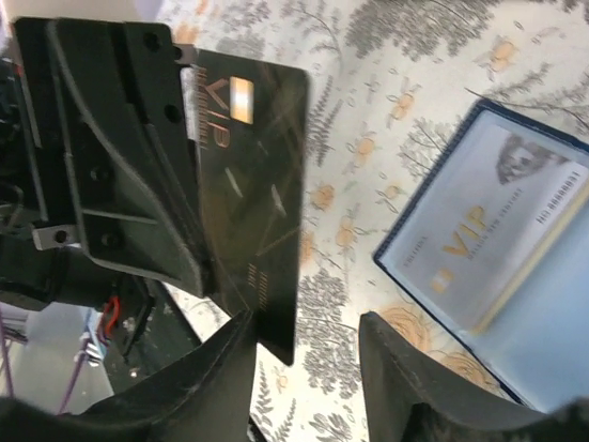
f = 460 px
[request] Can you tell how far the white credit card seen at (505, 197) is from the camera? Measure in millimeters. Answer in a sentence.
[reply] The estimated depth of the white credit card seen at (505, 197) from the camera is 209 millimeters.
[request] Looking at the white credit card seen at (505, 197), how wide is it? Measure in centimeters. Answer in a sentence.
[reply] The white credit card seen at (505, 197) is roughly 8.6 centimeters across.
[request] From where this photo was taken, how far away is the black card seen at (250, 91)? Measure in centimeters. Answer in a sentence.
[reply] The black card seen at (250, 91) sits 12.0 centimeters from the camera.
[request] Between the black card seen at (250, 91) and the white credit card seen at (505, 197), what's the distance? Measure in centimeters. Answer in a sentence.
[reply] Measured point to point, the black card seen at (250, 91) and the white credit card seen at (505, 197) are 13.8 centimeters apart.
